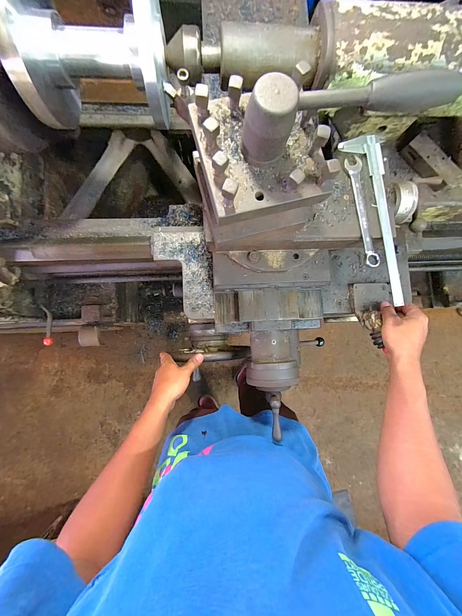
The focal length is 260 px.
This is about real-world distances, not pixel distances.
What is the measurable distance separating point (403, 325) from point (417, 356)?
0.06 metres

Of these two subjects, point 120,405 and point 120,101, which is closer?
point 120,101

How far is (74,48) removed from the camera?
32.2cm

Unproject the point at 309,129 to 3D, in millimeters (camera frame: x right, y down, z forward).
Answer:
(92, -210, 301)

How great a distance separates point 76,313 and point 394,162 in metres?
1.03

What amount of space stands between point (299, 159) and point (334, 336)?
129.5 cm

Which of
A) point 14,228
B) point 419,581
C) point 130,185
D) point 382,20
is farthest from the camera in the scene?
point 130,185

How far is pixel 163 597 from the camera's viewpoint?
202 mm

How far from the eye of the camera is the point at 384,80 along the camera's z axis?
0.727 feet

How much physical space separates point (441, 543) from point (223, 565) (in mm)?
257

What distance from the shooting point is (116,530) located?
1.200ft

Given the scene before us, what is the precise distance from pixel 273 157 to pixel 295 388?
1327 millimetres

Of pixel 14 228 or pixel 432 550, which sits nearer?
pixel 432 550

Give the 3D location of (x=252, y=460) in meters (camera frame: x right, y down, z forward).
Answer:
(0.033, 0.232, 0.387)

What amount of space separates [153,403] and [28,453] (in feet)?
4.48

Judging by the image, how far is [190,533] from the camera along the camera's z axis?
0.26 metres

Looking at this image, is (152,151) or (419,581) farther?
(152,151)

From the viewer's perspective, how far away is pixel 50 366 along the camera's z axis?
133.7 centimetres

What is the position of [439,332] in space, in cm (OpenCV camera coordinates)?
(125.6, 14.9, 154.1)

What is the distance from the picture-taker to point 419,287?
3.862 feet

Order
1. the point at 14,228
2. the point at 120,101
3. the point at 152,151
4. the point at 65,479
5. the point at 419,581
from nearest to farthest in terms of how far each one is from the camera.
the point at 419,581 < the point at 14,228 < the point at 120,101 < the point at 152,151 < the point at 65,479

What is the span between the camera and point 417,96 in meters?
0.22

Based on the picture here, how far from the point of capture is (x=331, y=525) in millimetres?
319
